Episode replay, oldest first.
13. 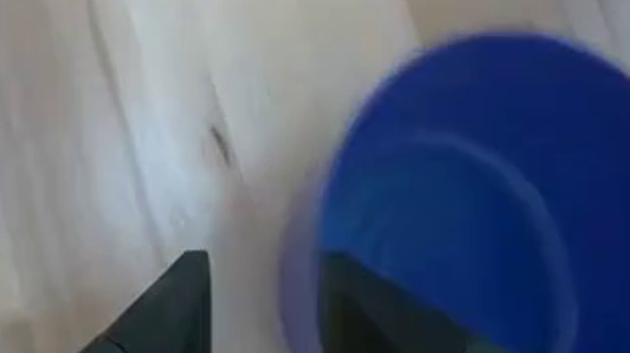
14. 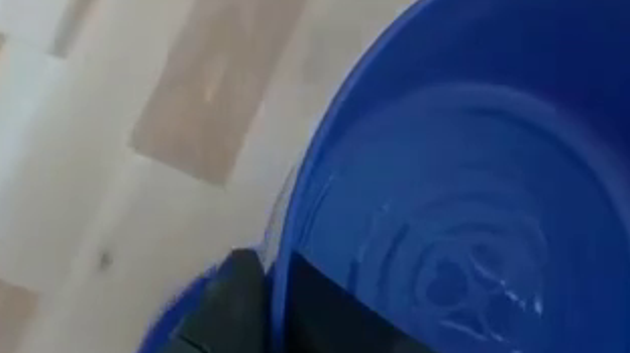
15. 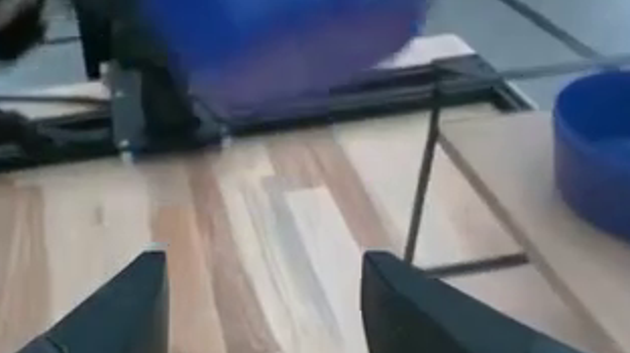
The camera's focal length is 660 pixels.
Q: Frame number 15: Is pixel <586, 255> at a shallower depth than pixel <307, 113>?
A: Yes.
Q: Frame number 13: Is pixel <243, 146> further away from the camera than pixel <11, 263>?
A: Yes.
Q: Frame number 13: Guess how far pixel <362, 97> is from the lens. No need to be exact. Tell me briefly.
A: About 192 mm from the camera.
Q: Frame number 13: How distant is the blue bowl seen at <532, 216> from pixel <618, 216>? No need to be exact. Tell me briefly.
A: Best guess: 21 mm.
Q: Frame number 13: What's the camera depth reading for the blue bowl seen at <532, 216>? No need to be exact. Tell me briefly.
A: Somewhere near 194 mm.
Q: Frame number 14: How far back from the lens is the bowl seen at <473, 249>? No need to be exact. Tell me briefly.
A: Roughly 144 mm.
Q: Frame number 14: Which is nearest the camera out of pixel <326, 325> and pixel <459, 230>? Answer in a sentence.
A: It looks like pixel <326, 325> is nearer.
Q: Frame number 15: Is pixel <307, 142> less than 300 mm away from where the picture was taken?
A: No.
